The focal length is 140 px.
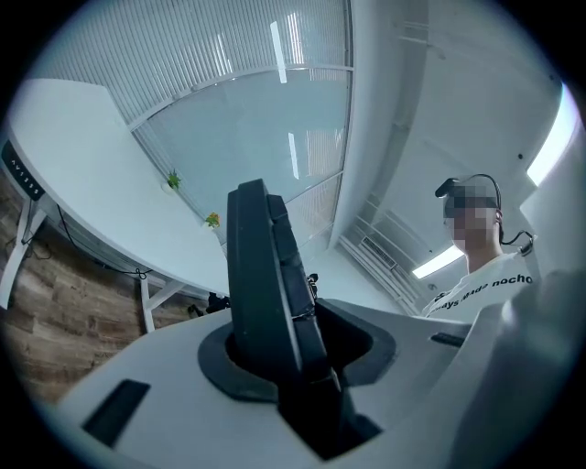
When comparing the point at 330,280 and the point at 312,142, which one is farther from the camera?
the point at 330,280

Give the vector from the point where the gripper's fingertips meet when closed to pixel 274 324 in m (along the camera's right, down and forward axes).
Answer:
(-0.017, -0.012, -0.055)

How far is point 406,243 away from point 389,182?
4.173 ft

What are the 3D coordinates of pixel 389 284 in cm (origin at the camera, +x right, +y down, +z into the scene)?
(205.6, 112.2, 249.9)

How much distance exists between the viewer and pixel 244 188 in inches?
3.75

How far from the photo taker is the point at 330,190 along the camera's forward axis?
5.461 feet

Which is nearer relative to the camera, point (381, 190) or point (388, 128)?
point (388, 128)

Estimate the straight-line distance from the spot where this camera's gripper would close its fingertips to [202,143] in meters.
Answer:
0.894

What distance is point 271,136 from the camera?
0.813m

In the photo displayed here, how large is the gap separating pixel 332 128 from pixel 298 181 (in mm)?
579

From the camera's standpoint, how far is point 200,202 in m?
0.825

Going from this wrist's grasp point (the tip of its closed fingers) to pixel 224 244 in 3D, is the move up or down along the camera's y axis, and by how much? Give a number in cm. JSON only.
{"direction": "down", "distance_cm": 6.0}

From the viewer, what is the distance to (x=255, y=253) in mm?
72

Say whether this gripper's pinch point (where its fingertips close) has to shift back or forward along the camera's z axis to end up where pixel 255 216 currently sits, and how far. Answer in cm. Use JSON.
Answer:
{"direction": "back", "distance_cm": 2.6}

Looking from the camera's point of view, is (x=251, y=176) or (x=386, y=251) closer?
(x=251, y=176)

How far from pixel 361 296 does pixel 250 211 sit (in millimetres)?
3417

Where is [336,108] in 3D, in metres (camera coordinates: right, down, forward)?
(0.361, -1.036, 0.898)

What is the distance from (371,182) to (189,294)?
126.01 inches

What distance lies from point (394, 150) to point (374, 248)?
6.294 feet

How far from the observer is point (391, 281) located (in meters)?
2.477

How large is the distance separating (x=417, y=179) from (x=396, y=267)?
1887 millimetres

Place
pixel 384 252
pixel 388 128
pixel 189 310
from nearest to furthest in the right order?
pixel 189 310
pixel 388 128
pixel 384 252

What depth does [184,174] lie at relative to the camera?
0.649 m

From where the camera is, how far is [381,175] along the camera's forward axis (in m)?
2.129

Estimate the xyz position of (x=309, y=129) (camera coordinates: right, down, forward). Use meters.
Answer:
(0.122, -0.797, 0.925)

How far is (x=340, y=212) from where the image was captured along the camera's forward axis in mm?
2261

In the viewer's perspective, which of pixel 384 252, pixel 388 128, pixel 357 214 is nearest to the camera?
pixel 388 128
